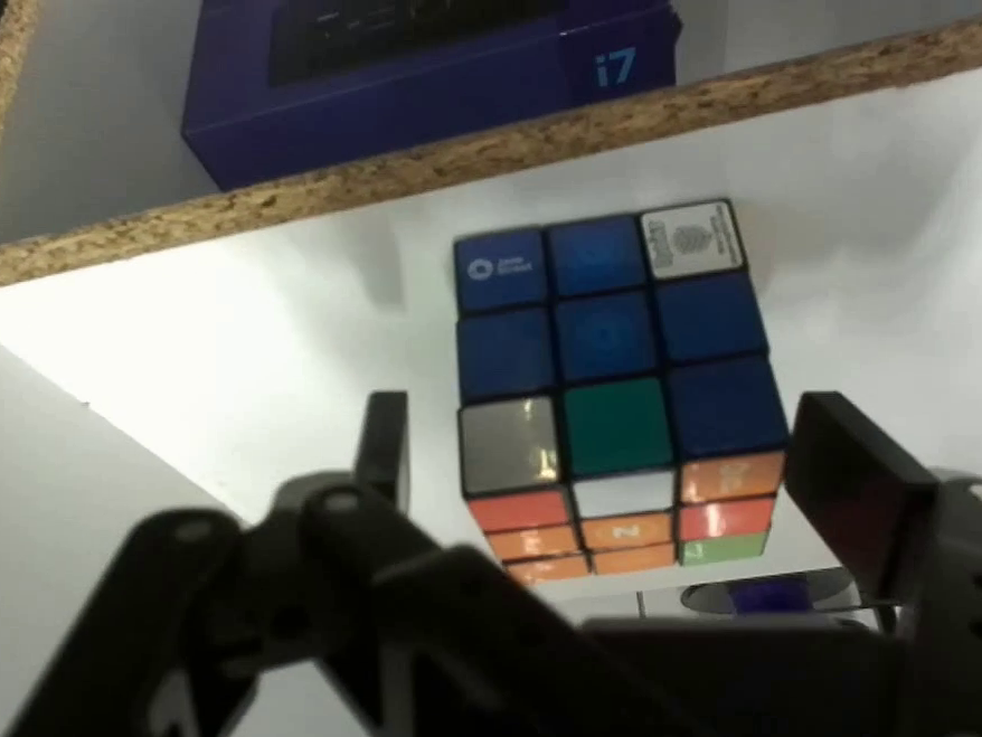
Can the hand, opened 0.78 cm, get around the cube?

nope

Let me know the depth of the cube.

approx. 16.2 cm

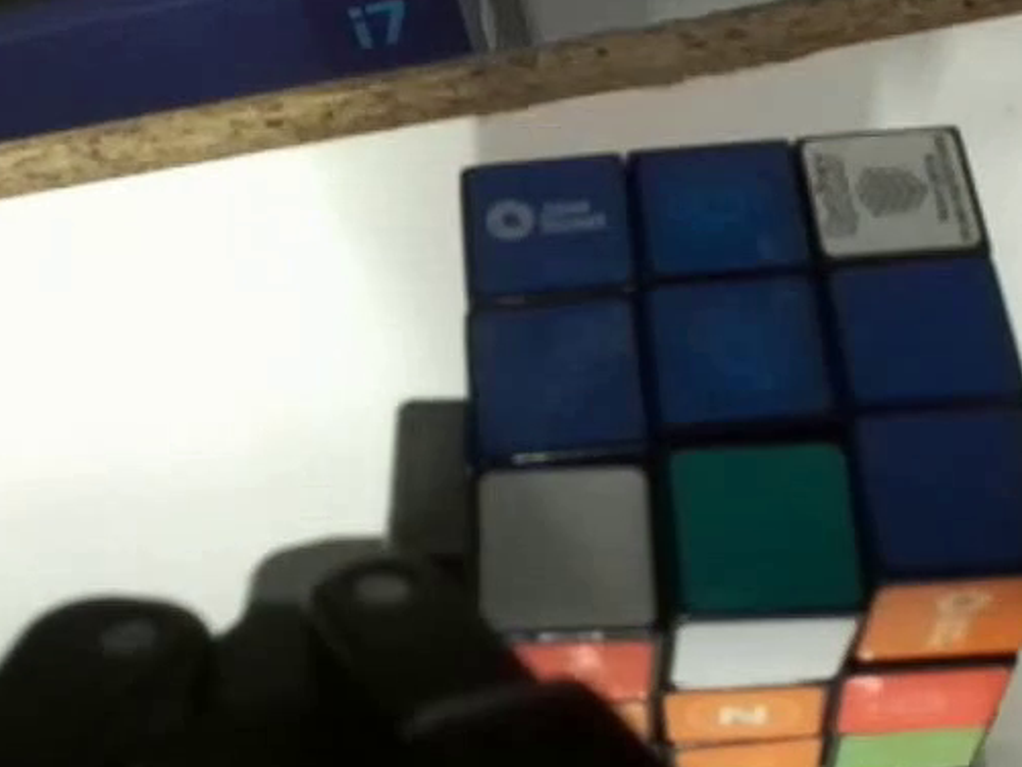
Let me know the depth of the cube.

approx. 16.1 cm

